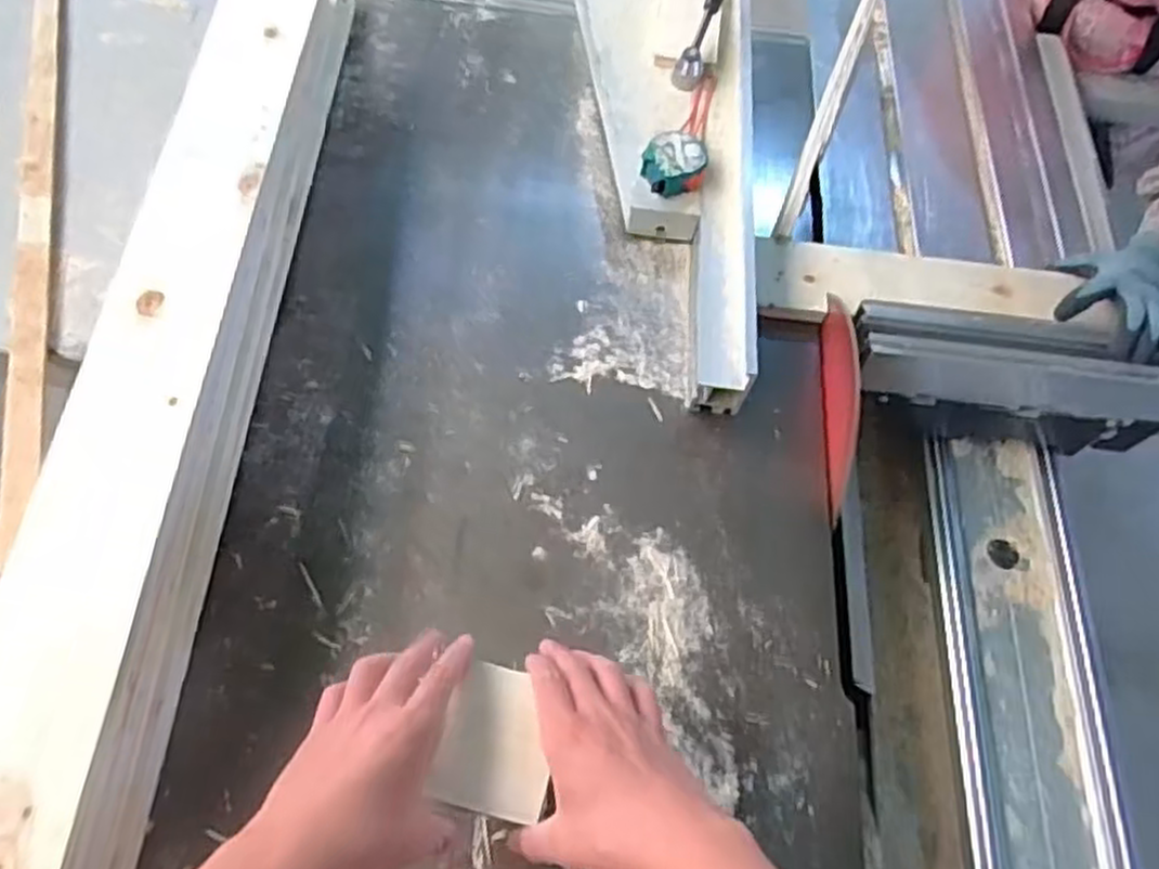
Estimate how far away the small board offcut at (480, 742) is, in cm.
53.4
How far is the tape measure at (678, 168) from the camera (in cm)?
82.8
